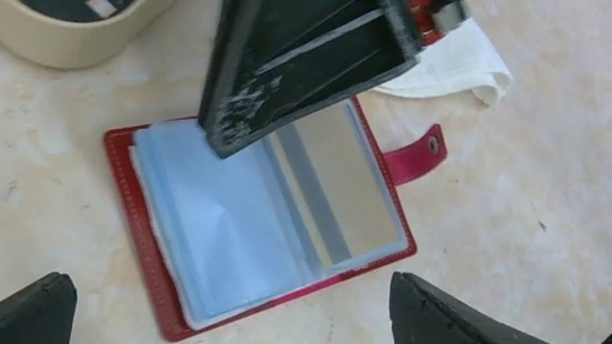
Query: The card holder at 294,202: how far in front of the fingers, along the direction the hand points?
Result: 11.0 cm
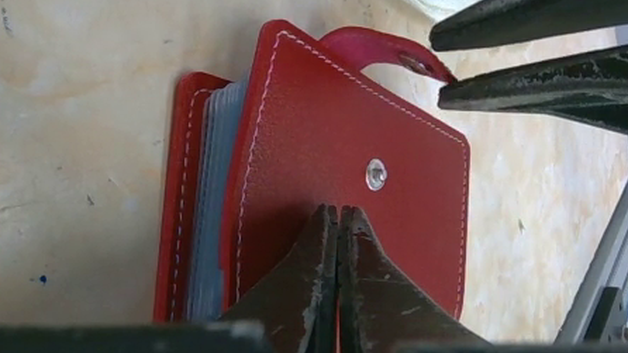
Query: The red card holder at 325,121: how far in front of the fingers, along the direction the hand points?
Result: 1.9 cm
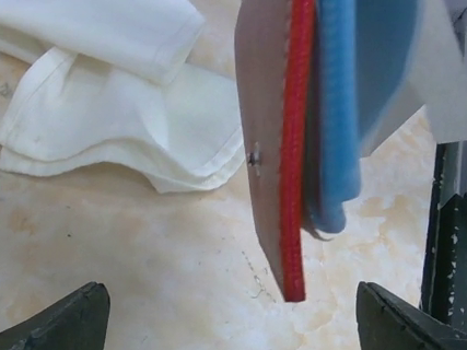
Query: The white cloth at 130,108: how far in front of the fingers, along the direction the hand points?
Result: 11.5 cm
